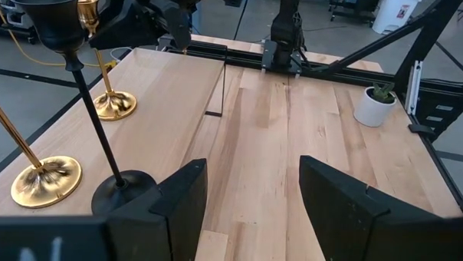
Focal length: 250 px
Prompt: State the lateral offset of the black candle stick holder at [49, 4] with respect to the gripper tips. (Unit: inches)
Response: 4.5 in left.

Prompt: Compute the distance along the gripper's forward axis from the finger tips to the gold cup at [116, 104]. (Unit: inches)
Response: 10.3 in.

Prompt: In this picture, the gold cup at [116, 104] is left of the gripper or right?
Response: Left.

Prompt: In the approach direction, what's the distance between the fingertips and the black candle stick holder at [49, 4]? (Unit: inches)
Response: 2.2 in.

